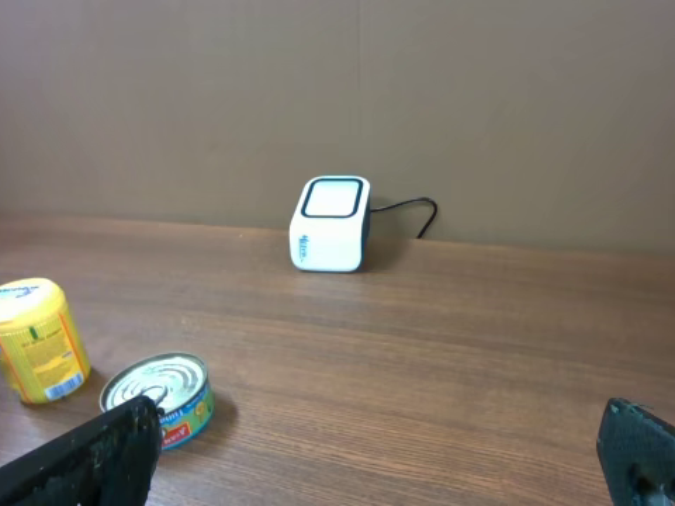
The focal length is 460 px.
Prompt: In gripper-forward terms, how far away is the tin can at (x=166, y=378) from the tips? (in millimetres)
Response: roughly 197 mm

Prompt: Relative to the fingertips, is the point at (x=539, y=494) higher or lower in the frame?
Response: lower

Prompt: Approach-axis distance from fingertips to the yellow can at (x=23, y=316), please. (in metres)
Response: roughly 0.211 m

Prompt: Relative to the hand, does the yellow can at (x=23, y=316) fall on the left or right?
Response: left

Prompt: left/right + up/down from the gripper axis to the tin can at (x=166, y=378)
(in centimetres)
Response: left by 16.1 cm, down by 15.7 cm

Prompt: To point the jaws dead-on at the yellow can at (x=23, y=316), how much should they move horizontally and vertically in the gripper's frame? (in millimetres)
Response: left by 266 mm, down by 113 mm

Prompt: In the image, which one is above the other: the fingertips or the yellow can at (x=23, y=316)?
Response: the yellow can at (x=23, y=316)

